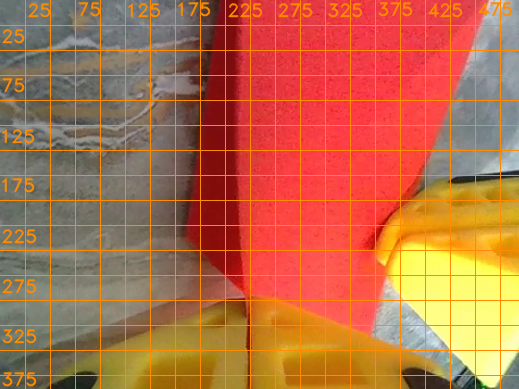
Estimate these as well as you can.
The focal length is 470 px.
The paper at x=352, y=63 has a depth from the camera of 9.7 centimetres.
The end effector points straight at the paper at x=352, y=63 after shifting 2.2 centimetres right and 4.5 centimetres up.
